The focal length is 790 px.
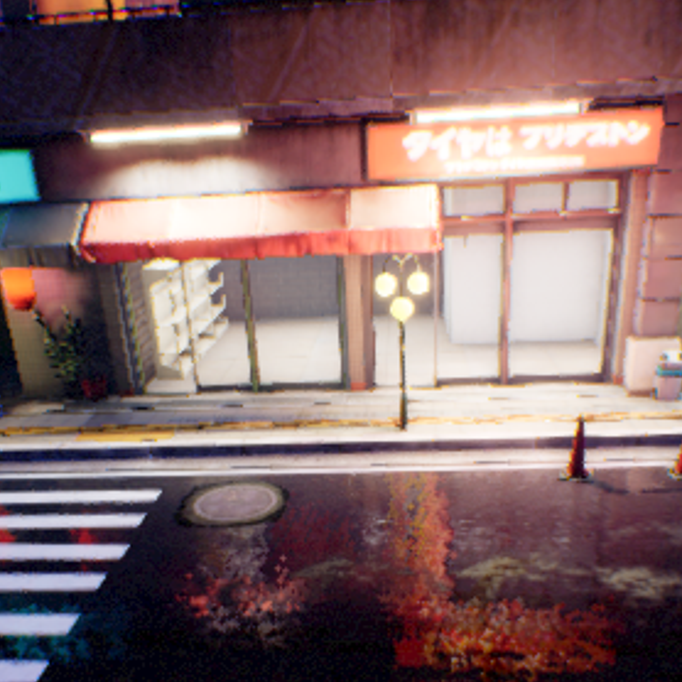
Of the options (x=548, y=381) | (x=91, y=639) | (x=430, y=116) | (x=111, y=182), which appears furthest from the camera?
(x=548, y=381)

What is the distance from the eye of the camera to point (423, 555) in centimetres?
819

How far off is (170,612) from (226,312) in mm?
12296

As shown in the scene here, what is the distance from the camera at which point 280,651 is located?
6.61 m

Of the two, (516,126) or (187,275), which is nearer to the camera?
(516,126)

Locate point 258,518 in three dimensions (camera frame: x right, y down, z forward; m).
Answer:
(-1.00, 2.20, 9.26)

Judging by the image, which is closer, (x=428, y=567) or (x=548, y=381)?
(x=428, y=567)

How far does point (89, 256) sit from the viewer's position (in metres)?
11.9

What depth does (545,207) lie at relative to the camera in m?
15.3

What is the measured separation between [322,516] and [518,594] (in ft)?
9.03

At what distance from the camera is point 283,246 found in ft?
38.3

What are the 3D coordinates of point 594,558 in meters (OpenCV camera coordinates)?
(2.66, 2.31, 7.97)

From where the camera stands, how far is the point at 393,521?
9.02 metres

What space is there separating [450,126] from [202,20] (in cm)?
356

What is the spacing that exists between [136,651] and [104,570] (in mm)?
1681

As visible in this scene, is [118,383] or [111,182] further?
[118,383]

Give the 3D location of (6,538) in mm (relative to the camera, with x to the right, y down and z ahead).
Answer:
(-4028, 2402, 9066)

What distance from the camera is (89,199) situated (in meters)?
12.5

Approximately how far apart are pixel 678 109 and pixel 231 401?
25.3ft

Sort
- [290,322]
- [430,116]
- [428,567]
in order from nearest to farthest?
[428,567] → [430,116] → [290,322]

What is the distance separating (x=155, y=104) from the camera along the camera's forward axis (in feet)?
36.2

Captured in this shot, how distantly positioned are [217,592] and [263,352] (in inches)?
354

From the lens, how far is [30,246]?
39.0 ft
